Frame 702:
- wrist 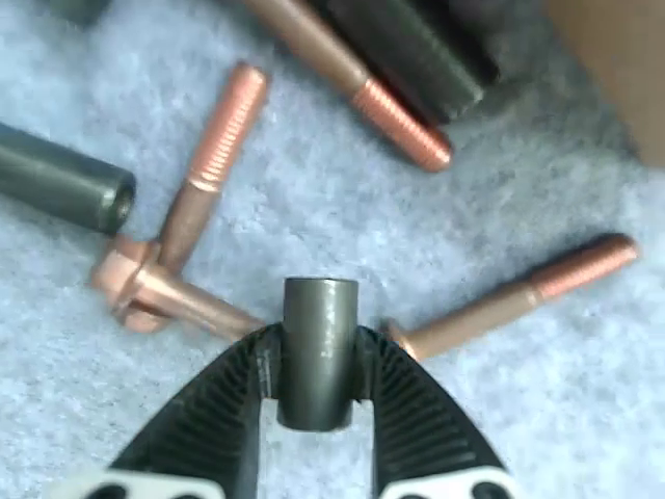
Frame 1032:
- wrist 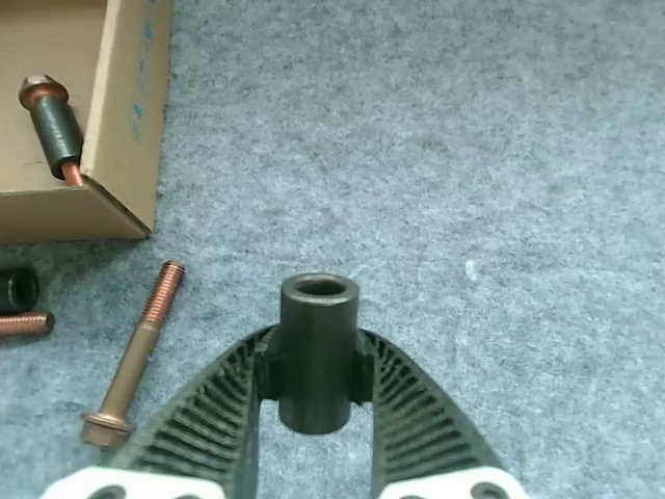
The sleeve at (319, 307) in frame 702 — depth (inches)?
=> Roughly 4.3 inches
